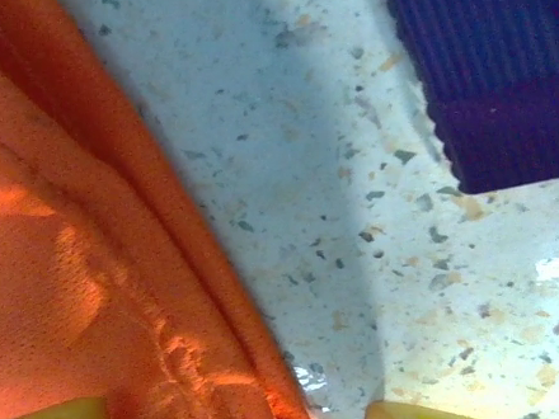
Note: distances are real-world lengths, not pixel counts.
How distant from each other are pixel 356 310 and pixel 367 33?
0.139ft

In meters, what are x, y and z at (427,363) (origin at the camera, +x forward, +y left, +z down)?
(0.084, -0.025, 0.026)

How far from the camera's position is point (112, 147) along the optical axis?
0.254 feet

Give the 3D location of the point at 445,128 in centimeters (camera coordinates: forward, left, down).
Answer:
(7.1, -2.2, -1.1)

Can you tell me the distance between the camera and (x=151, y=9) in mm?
73

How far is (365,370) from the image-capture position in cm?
8.6

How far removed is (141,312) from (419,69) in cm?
5.7

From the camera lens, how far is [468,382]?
84 millimetres

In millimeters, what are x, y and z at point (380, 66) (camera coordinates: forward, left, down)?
(71, -14, -20)

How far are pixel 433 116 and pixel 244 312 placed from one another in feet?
0.138

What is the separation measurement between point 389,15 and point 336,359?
55 mm

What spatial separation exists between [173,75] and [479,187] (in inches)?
1.83

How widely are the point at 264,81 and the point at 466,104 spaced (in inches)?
1.09

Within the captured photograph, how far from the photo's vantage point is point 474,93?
0.067 m

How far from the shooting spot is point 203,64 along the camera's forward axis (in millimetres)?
74

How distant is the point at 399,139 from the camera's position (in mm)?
74

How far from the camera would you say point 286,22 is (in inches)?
2.80

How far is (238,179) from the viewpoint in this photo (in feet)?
0.258
